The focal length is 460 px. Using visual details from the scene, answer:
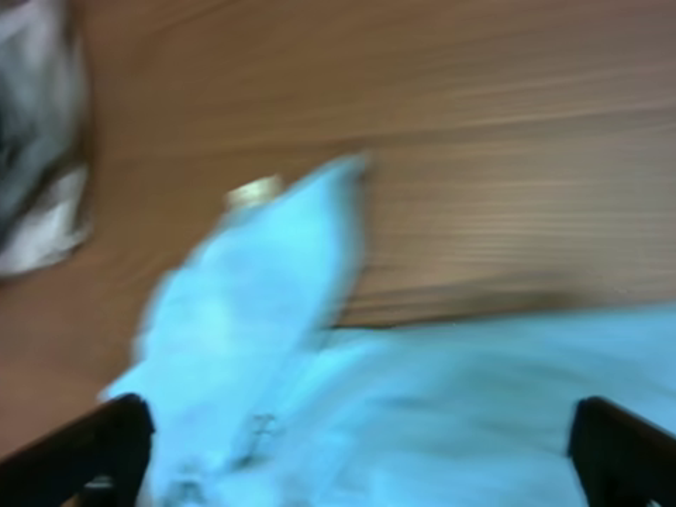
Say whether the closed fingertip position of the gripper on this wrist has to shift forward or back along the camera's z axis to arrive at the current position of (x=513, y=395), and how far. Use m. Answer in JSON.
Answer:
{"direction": "forward", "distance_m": 0.180}

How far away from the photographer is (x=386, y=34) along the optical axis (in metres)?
0.329

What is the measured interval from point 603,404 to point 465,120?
24.8 cm

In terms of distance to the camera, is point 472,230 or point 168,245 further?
point 168,245

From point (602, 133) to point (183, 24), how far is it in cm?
35.9

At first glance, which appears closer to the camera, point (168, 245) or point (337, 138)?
point (337, 138)

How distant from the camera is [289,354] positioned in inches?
12.42

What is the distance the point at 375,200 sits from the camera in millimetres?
324

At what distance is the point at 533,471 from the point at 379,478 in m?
0.099

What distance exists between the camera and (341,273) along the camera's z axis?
0.324 metres

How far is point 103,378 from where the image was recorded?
429 millimetres

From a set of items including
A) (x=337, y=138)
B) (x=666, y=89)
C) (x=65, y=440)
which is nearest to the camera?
(x=65, y=440)

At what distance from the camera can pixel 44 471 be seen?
66 mm

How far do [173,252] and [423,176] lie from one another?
0.226 m

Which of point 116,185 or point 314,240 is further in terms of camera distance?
point 116,185

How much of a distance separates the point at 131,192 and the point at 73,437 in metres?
0.394

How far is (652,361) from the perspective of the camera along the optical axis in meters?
0.244

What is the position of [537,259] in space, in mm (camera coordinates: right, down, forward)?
(122, 4, 274)

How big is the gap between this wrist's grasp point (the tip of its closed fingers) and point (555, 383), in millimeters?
216

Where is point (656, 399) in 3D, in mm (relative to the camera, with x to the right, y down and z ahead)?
(176, 81, 242)

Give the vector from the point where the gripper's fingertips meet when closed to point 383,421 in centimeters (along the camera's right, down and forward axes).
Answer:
(2.7, 7.9, 21.3)

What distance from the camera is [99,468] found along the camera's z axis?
7.9 centimetres

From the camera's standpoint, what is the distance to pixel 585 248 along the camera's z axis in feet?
0.862

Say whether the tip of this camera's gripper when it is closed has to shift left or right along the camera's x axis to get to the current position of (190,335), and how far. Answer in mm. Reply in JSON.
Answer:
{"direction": "left", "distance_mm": 110}

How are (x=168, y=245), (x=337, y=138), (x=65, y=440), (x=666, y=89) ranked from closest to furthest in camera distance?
(x=65, y=440) → (x=666, y=89) → (x=337, y=138) → (x=168, y=245)

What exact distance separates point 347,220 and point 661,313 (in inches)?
7.77

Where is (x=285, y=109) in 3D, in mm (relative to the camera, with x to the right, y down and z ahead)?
(-41, -114, 362)
